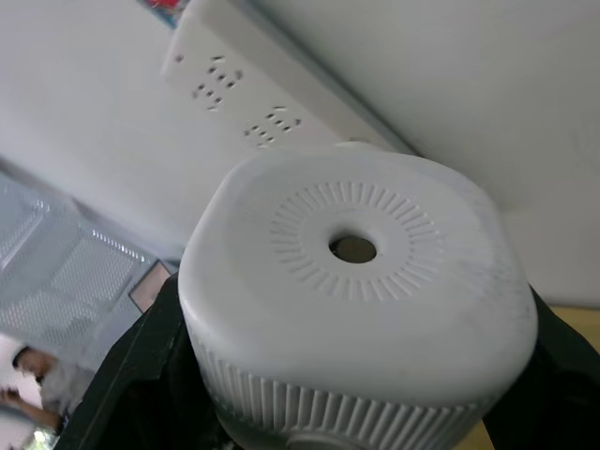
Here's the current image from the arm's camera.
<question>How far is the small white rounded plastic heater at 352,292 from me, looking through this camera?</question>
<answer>0.062 metres</answer>
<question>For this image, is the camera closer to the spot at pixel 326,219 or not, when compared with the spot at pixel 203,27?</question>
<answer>yes</answer>
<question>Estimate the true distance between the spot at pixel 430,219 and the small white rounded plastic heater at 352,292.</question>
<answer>0.024 metres</answer>
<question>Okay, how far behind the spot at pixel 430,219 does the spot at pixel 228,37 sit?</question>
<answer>0.106 metres</answer>
